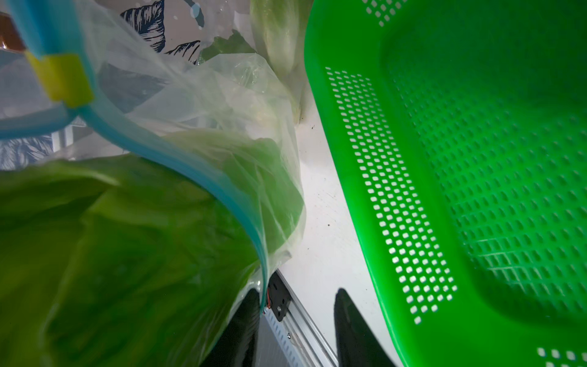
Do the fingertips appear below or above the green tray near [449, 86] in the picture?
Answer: In the picture, the fingertips are below the green tray near [449, 86].
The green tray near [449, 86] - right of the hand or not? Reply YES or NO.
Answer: YES
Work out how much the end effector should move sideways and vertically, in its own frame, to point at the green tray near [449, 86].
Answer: Move the gripper 6.1 in right and 3.0 in up.
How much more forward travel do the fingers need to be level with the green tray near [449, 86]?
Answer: I'd say 6.6 in.
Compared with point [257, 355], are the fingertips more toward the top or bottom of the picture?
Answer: The fingertips are nearer the top of the picture than point [257, 355].
